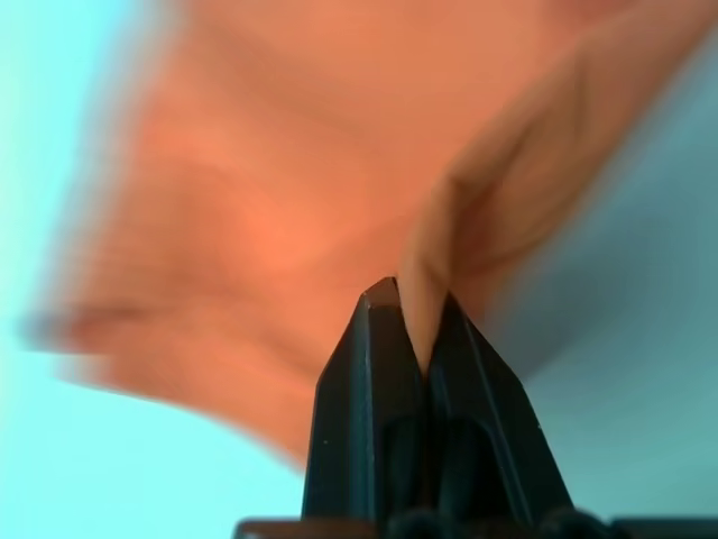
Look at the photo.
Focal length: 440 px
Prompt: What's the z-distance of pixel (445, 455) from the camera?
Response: I'd estimate 2.5in.

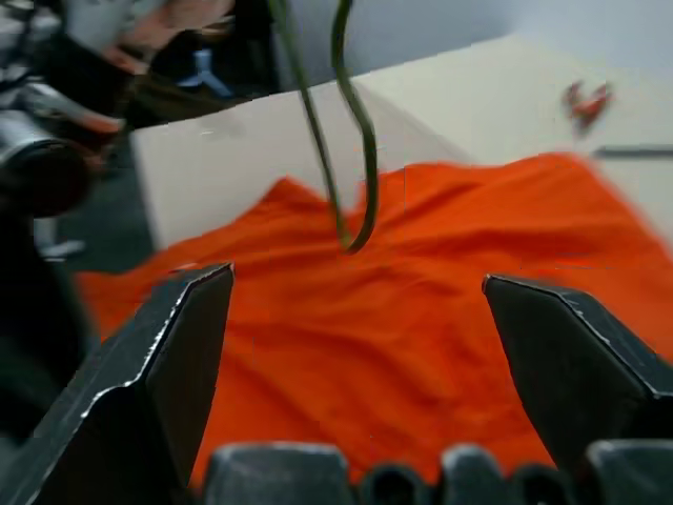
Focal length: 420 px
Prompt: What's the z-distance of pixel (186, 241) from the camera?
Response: I'd estimate 16.4in.

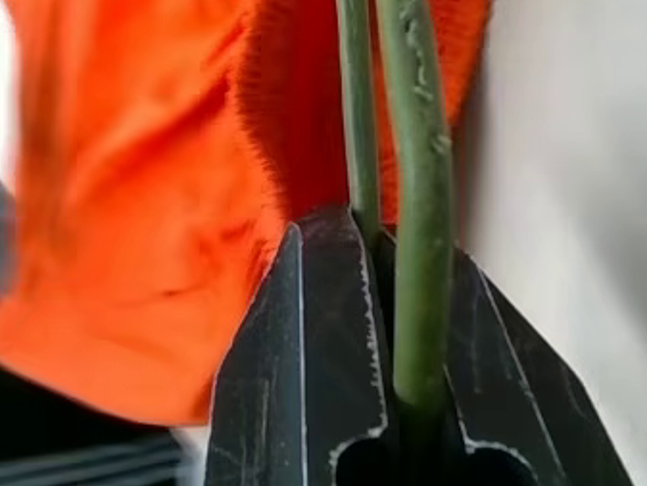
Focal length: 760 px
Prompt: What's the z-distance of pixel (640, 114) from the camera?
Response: I'd estimate 4.7in.

